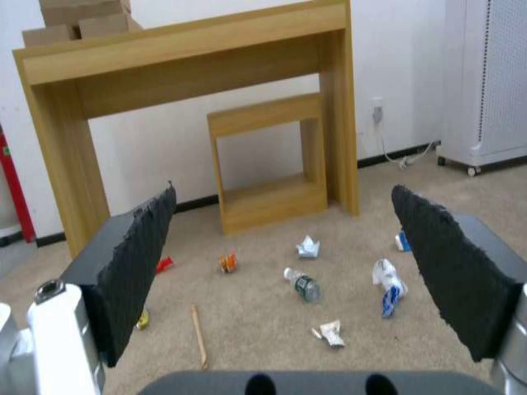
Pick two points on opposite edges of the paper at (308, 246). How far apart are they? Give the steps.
Real span ≈ 9.9 cm
Edge pixels: (296, 246), (319, 247)
Span in pixels = sqrt((319 - 296)^2 + (247 - 246)^2) = 23 px
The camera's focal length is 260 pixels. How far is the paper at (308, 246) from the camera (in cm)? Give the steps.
Depth = focal length * real span / span in pixels = 260 * 9.9 / 23 = 111.9 cm
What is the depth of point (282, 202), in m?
1.44
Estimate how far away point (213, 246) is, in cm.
131.4
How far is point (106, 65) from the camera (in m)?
1.06
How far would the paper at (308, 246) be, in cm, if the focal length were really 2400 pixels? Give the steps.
Depth = focal length * real span / span in pixels = 2400 * 9.9 / 23 = 1033.0 cm
